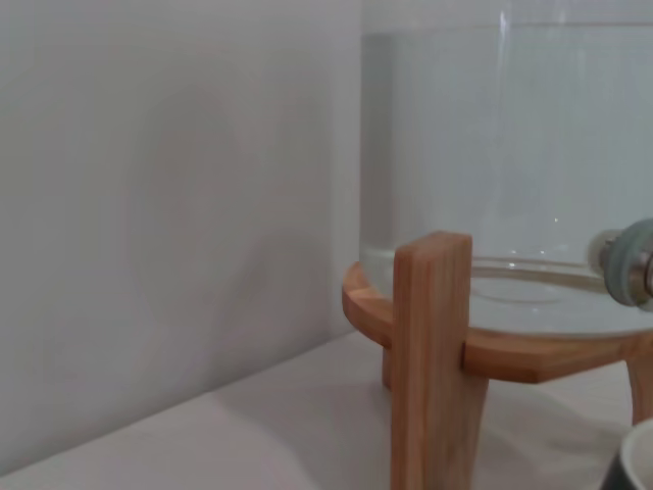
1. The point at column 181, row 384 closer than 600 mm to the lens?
Yes
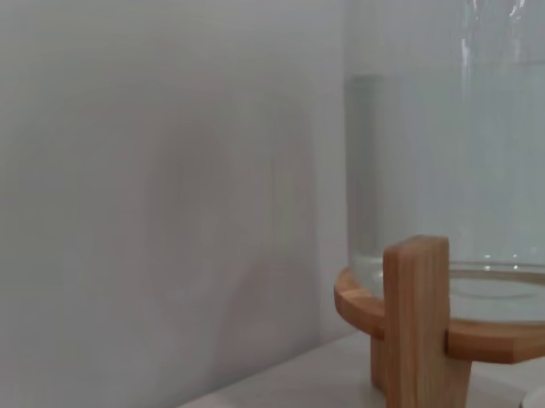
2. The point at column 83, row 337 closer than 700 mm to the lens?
Yes
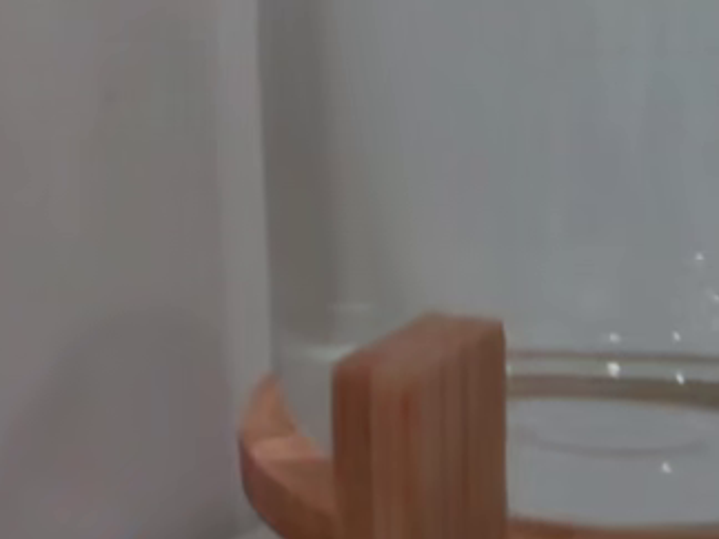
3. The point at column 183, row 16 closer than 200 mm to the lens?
No
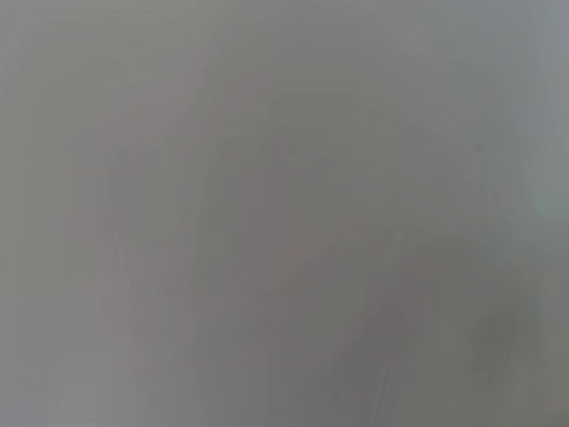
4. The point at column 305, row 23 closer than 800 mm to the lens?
Yes
